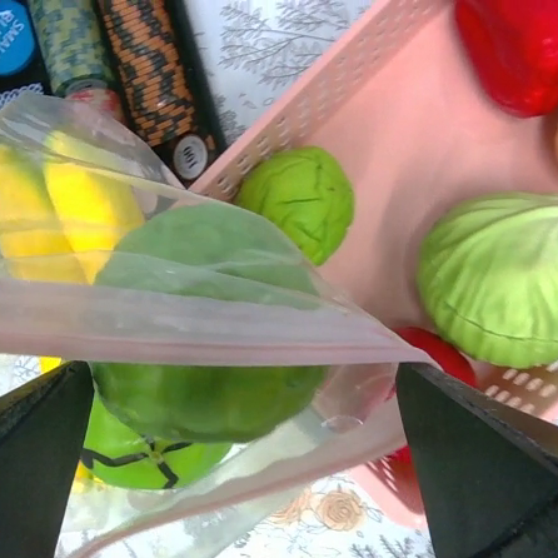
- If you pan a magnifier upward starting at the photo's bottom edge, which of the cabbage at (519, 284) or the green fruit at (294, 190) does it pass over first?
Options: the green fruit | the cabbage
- the cabbage
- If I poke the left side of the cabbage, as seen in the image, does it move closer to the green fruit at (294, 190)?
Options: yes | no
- no
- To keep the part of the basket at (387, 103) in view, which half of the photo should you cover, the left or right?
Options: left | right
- left
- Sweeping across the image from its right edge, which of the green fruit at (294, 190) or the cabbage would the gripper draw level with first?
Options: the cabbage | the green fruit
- the cabbage
